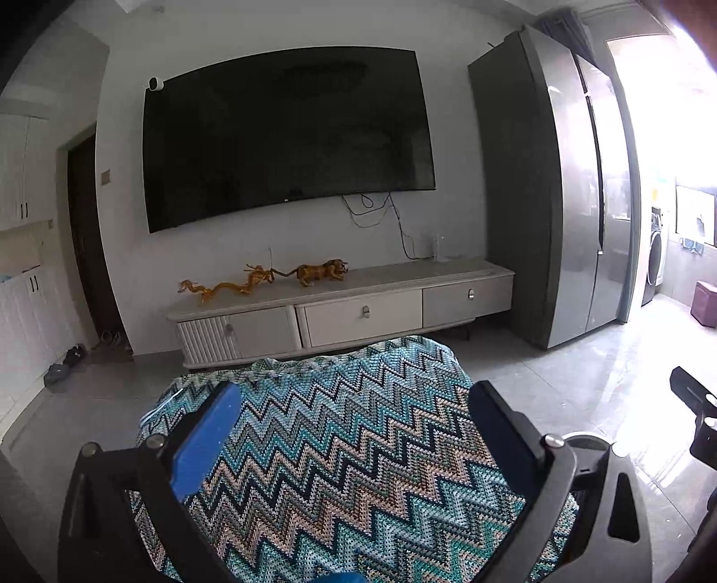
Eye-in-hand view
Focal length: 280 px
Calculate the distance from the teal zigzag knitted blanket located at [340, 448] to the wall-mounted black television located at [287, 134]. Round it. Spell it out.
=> one hundred thirty-four centimetres
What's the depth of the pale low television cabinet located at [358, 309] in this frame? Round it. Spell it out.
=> one hundred twenty-six centimetres
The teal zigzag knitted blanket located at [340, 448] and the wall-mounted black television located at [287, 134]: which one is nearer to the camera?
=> the teal zigzag knitted blanket
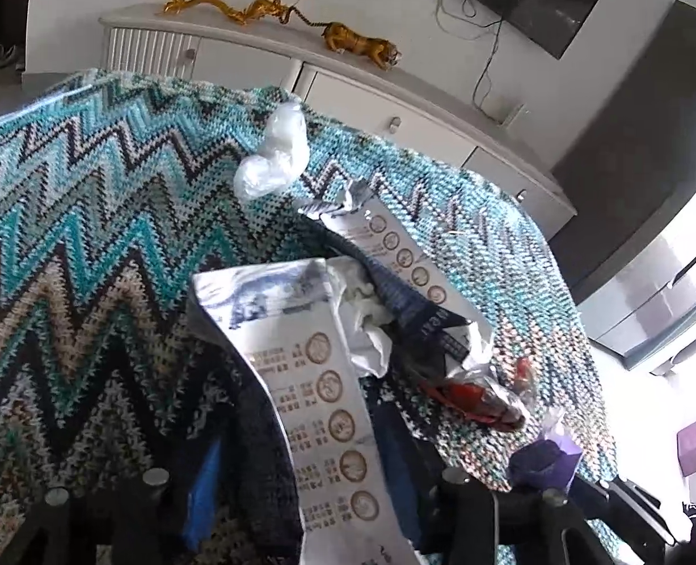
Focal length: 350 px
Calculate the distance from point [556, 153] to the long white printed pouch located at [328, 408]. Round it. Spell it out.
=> one hundred seventy-two centimetres
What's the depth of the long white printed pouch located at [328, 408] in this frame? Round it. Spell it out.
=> eleven centimetres
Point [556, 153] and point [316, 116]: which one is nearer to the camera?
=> point [316, 116]
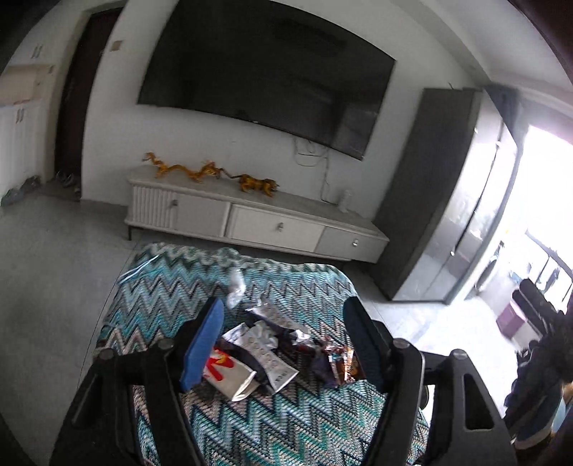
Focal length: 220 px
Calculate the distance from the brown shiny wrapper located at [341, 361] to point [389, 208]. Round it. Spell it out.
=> one hundred fifty-eight centimetres
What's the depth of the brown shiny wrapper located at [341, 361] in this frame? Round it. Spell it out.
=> thirty-four centimetres
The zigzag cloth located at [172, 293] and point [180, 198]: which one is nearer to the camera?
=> the zigzag cloth located at [172, 293]
